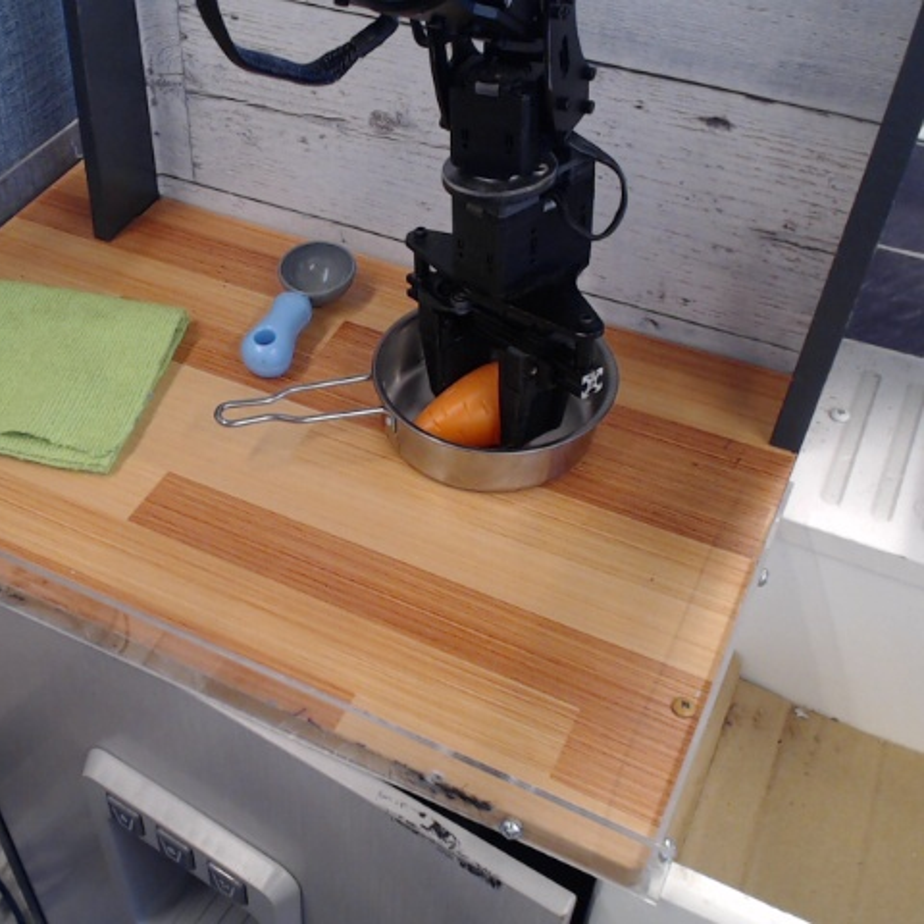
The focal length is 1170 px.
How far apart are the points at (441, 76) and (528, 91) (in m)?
0.033
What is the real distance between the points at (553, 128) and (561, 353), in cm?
8.3
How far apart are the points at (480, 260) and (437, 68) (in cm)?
7.1
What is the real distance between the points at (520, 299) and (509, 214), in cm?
3.4
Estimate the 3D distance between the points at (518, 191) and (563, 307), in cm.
4.8
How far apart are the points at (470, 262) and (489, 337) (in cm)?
3.5
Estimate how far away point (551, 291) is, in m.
0.433
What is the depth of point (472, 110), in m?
0.396
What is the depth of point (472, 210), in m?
0.421
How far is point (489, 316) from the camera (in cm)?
45.6
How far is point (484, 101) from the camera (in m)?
0.392
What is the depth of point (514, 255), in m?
0.423
